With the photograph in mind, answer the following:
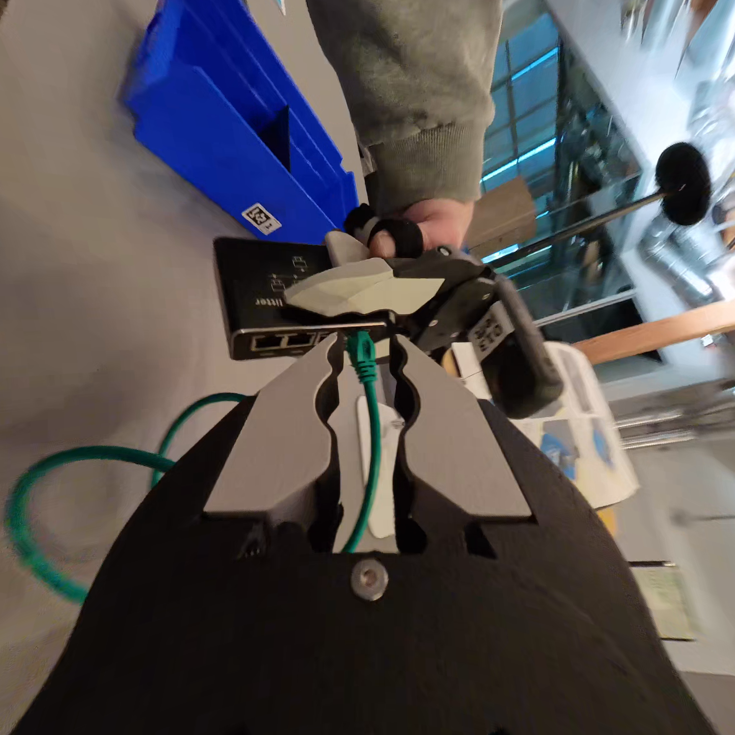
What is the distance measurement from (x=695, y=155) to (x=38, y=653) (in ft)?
7.65

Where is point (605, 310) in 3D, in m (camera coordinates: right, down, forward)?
(3.077, -0.736, 3.995)

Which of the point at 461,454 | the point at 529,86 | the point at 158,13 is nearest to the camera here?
the point at 461,454

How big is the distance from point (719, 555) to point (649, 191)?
12.216 feet

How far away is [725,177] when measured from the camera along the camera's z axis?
233.7 cm

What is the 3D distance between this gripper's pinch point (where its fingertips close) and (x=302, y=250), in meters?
0.07

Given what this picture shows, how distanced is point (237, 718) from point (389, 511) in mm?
521

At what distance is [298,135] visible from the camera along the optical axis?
0.48 metres

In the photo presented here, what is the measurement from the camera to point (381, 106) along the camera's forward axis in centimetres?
21.5

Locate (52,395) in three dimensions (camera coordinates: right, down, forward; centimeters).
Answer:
(-19.4, 1.7, 18.9)

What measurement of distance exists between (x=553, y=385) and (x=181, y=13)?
539 mm

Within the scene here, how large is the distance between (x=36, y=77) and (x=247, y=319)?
294mm

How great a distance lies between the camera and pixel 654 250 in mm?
3087

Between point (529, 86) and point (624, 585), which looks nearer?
point (624, 585)

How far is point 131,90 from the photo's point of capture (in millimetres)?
273

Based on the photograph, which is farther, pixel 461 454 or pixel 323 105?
pixel 323 105

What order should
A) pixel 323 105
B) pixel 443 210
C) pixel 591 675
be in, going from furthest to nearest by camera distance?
1. pixel 323 105
2. pixel 443 210
3. pixel 591 675

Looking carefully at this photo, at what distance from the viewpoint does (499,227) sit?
358.3cm

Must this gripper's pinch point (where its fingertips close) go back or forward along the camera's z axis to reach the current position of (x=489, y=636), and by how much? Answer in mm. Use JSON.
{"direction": "back", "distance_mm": 109}

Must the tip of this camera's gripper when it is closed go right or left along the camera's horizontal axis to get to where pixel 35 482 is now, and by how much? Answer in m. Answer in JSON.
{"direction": "left", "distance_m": 0.186}

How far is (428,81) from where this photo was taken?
0.20 metres

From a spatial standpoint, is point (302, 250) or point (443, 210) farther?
point (443, 210)

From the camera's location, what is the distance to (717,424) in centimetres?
294.1

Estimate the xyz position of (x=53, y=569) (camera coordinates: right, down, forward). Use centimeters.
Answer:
(-17.2, 11.0, 16.9)

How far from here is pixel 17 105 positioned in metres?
0.22

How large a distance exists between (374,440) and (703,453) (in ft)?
16.42

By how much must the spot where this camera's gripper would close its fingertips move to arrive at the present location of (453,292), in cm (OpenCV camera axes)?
(5.4, -3.3, 4.5)
